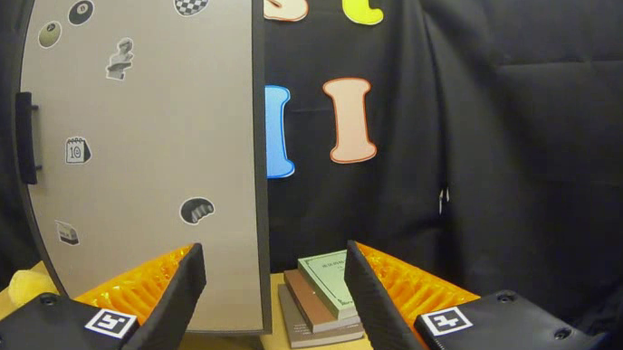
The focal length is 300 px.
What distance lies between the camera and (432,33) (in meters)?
0.774

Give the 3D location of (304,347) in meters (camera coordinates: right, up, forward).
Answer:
(0.002, -0.453, 0.551)

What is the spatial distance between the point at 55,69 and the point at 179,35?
200mm

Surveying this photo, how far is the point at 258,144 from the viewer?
1.187 ft

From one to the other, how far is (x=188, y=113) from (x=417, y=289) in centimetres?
33.2

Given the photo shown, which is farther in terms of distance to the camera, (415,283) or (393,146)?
(393,146)

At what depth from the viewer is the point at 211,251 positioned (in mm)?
386

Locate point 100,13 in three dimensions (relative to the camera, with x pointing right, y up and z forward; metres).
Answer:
(-0.292, 0.246, 0.258)

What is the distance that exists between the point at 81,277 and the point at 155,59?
16.63 inches

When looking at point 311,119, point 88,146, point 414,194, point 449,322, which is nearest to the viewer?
point 449,322

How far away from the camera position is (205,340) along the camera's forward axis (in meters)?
0.555

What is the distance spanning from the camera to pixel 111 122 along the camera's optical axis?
1.005 feet

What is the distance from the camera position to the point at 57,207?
307 mm

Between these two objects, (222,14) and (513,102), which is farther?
(513,102)

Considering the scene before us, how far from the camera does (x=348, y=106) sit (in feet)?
3.366

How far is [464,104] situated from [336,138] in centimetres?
49.3

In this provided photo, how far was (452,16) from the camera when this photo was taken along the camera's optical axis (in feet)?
2.294

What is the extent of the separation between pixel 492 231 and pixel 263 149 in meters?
0.662

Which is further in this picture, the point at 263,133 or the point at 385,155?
the point at 385,155

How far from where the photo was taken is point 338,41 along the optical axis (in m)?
1.021

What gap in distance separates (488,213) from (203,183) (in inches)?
27.64

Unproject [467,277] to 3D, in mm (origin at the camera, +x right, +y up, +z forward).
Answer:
(453, -350, 701)

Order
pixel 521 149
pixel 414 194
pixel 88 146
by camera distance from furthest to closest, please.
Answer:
pixel 414 194, pixel 521 149, pixel 88 146
